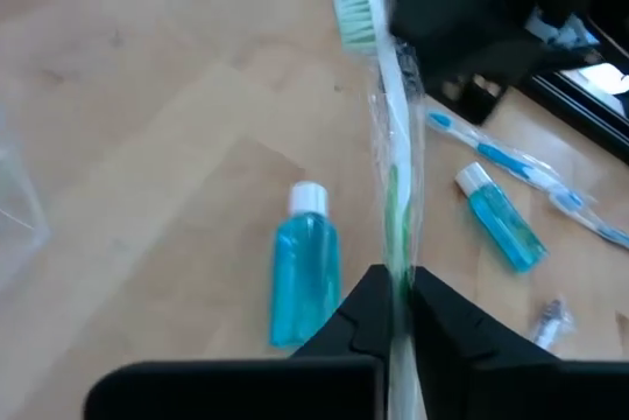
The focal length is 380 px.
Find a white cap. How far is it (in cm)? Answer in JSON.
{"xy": [309, 197], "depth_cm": 21.5}
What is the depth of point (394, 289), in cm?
9.3
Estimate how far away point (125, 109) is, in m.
0.215
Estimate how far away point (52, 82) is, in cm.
20.5
